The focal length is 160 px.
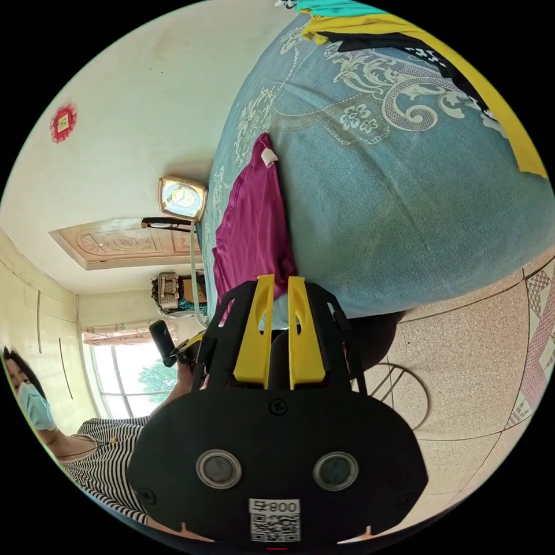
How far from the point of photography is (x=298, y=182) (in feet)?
0.664

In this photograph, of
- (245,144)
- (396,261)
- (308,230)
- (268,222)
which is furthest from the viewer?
(245,144)

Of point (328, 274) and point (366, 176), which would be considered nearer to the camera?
point (366, 176)

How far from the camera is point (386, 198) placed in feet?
0.334

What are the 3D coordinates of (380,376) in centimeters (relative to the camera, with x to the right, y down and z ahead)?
(48.4, 45.4, 59.9)

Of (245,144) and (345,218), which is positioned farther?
(245,144)

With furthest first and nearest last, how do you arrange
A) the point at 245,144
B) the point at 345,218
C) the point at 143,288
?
the point at 143,288, the point at 245,144, the point at 345,218

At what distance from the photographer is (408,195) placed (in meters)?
0.086

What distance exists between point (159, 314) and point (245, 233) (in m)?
3.296

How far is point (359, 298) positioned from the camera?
14.6 cm

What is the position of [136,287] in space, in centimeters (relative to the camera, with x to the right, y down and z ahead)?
(-273.0, 11.7, 238.0)

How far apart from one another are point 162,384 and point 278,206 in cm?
390.9

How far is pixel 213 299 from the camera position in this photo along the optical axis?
0.866 m

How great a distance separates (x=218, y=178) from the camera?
0.724 meters

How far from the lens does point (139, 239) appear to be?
1.462 metres

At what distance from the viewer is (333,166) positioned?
145 millimetres

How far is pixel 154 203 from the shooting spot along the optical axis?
1024 millimetres

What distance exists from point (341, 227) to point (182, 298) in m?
2.794

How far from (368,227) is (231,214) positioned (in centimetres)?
44.7

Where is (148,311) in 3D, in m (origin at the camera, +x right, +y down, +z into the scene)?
(-2.566, 0.607, 2.537)

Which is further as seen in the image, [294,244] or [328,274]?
[294,244]

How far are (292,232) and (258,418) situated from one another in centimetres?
21.2

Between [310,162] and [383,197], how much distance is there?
12.2cm
